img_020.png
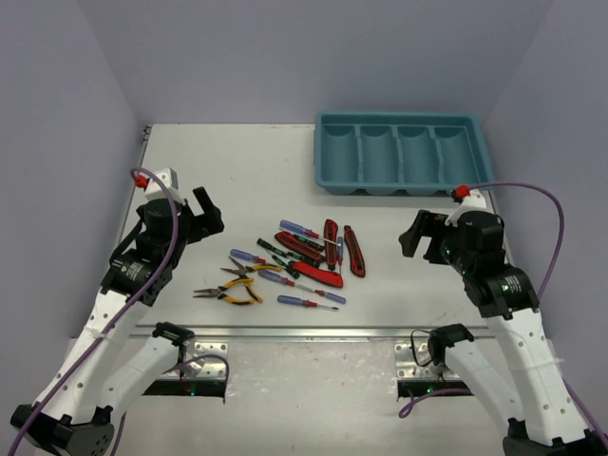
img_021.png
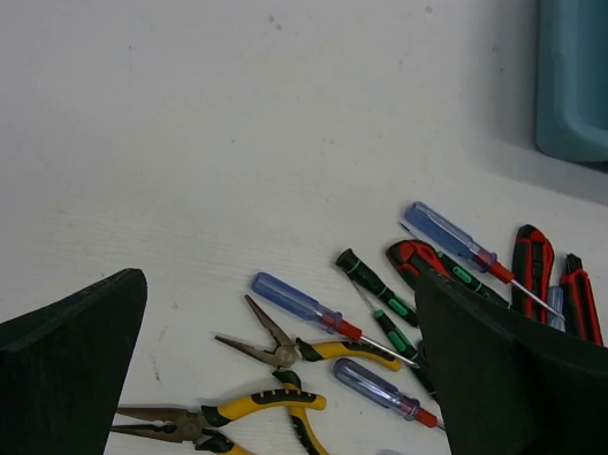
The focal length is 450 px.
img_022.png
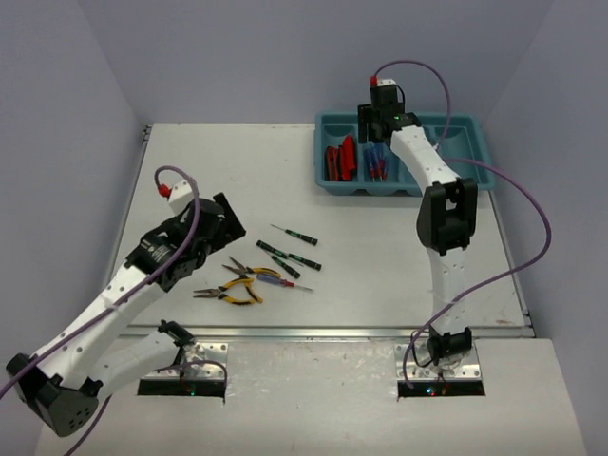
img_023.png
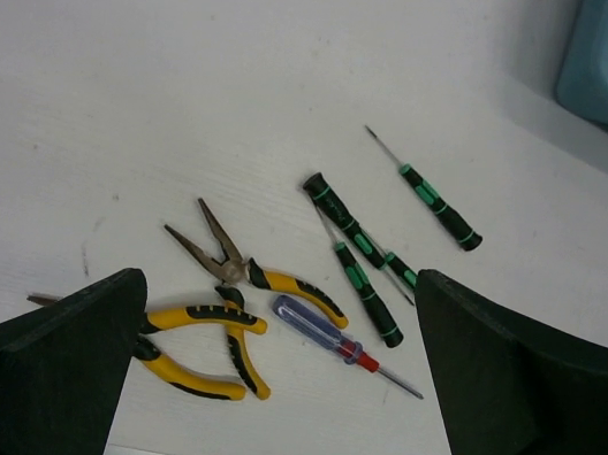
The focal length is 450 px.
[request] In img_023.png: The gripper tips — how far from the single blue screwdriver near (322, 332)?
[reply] 21.1 cm.
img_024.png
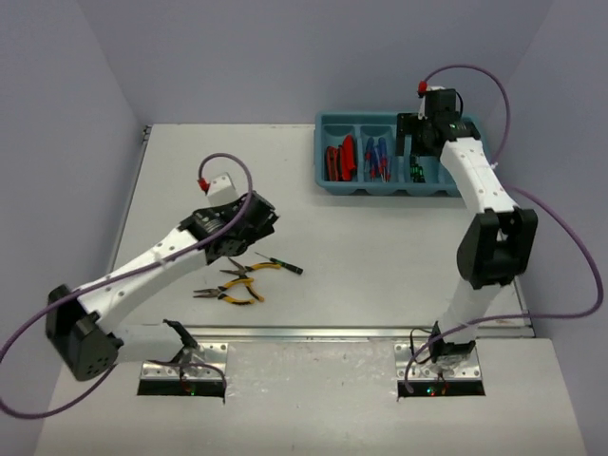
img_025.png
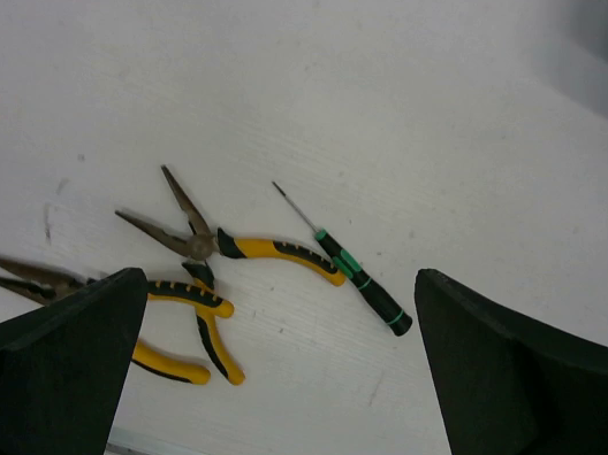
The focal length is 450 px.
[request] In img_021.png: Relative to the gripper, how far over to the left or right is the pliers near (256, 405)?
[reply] Left 2.4 cm.
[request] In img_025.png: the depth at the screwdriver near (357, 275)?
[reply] 32.2 cm.
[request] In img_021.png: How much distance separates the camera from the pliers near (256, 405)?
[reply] 34.0 cm.
